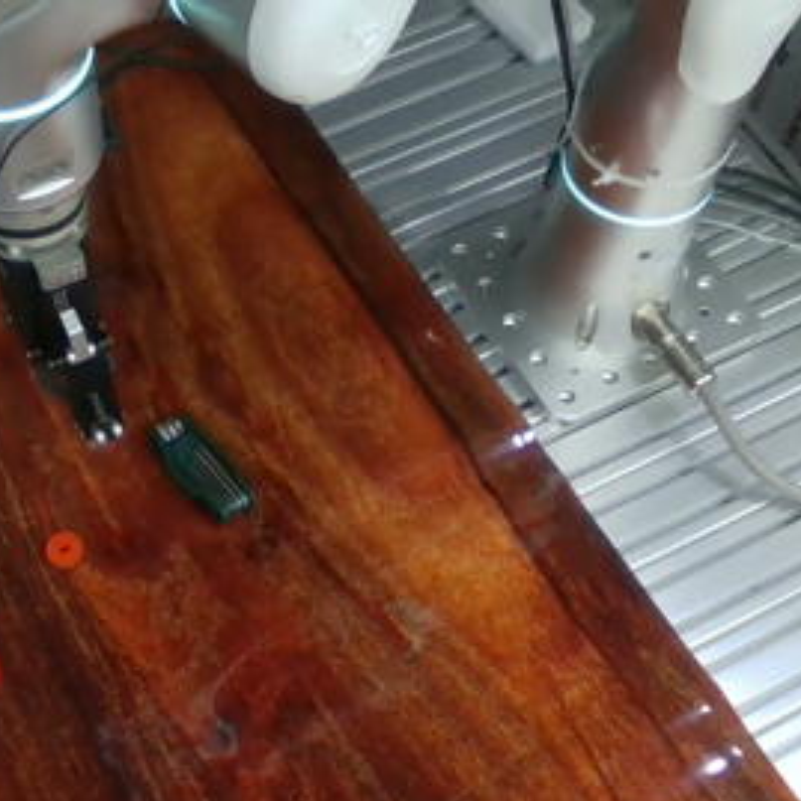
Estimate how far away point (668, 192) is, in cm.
105.1
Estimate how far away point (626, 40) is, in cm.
97.4
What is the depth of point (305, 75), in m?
0.64
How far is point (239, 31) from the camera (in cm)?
63.0
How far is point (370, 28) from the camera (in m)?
0.64
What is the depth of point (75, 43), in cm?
67.9
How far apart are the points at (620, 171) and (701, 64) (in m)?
0.12
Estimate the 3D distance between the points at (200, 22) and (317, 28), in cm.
6.7
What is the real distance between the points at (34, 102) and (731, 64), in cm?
50.8
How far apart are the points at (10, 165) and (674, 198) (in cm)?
56.5
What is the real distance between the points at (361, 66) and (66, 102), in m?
0.15
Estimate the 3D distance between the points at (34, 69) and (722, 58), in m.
0.50
